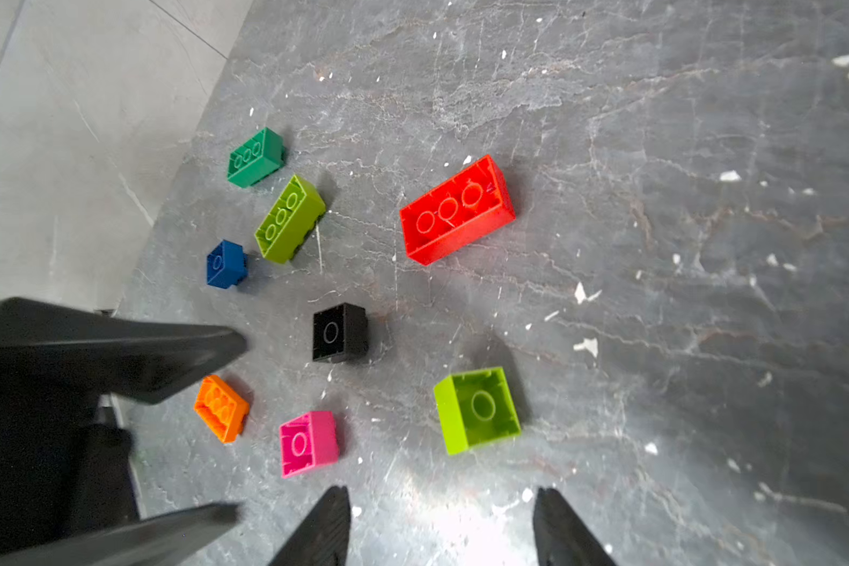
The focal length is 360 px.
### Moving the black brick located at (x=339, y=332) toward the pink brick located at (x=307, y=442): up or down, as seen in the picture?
Down

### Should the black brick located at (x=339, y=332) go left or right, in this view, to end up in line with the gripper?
Right

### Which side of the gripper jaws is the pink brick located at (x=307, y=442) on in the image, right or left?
Left

